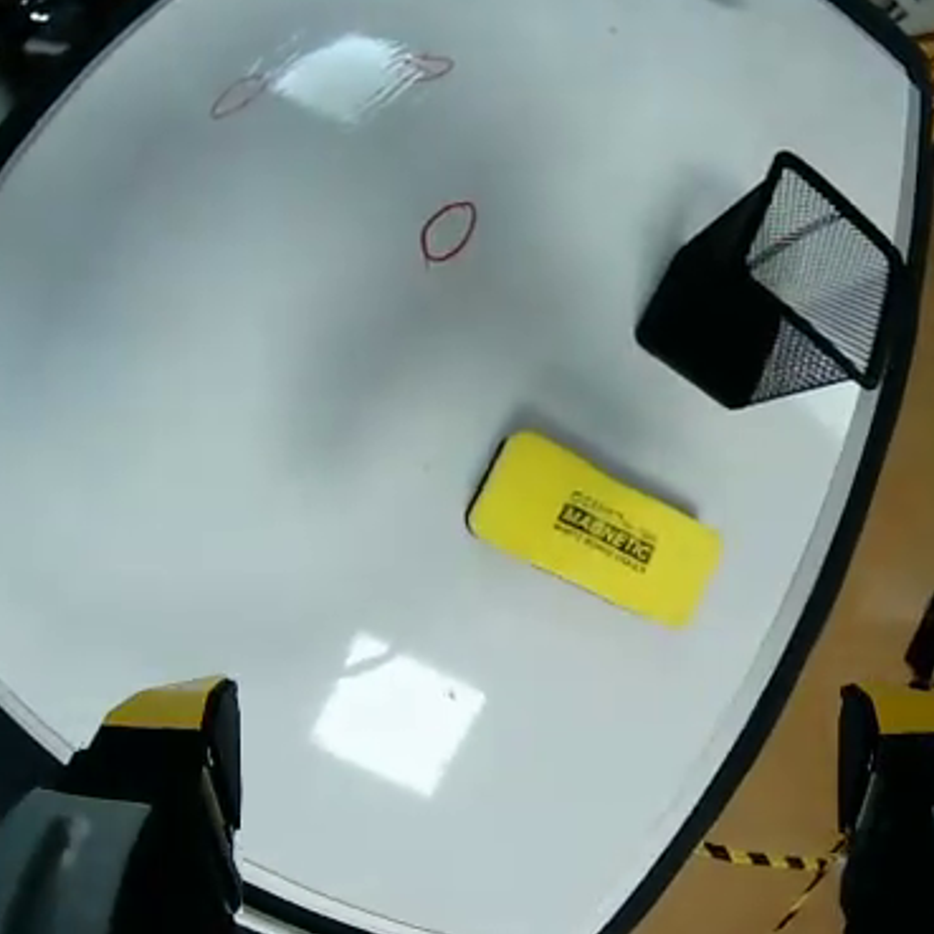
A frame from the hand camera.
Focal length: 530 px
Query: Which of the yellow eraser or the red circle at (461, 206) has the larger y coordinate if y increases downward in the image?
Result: The yellow eraser.
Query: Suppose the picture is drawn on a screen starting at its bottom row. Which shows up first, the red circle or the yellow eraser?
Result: The yellow eraser.
